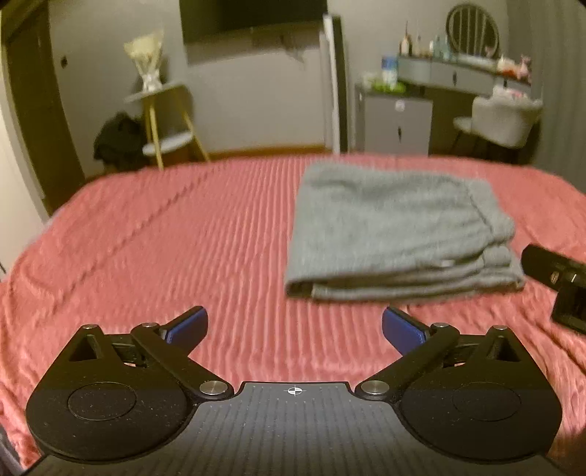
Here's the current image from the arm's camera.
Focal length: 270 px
The vanity desk near column 451, row 73 and the gold-legged side table near column 165, row 117 differ in depth, and the closer of them is the vanity desk.
For the dark bag near column 117, row 141 versus the pink ribbed bedspread near column 183, row 238, the deeper object is the dark bag.
Of the surface at column 468, row 103 and the pale chair near column 502, row 117, the one nearer the lens is the pale chair near column 502, row 117.
Relative to the camera, the grey cabinet near column 396, row 121 sits at a depth of 1389 mm.
Of the pair the surface at column 192, row 143 and the surface at column 400, row 179, the one farther out is the surface at column 192, row 143.
The surface at column 187, row 372 is at a depth of 66 mm.
The camera is separated from the surface at column 451, row 73 by 1149 mm.
